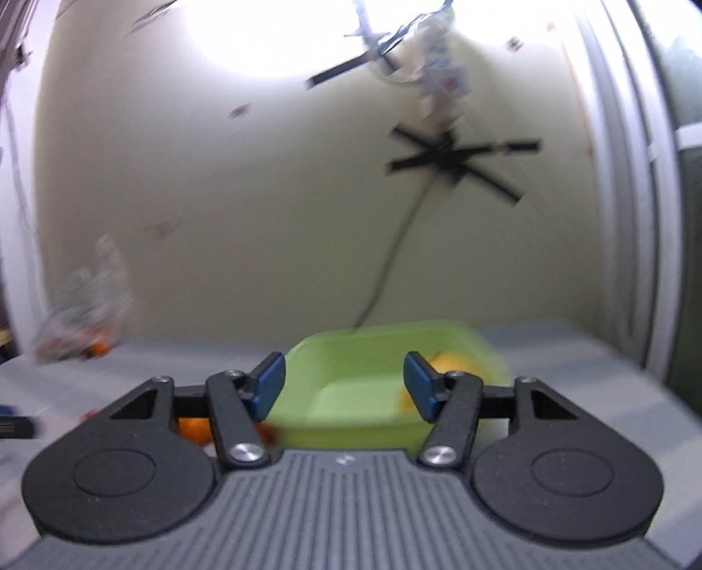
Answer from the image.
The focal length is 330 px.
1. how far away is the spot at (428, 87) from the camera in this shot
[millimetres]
332 mm
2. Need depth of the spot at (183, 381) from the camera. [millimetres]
383 mm
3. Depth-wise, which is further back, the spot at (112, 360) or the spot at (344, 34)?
the spot at (112, 360)
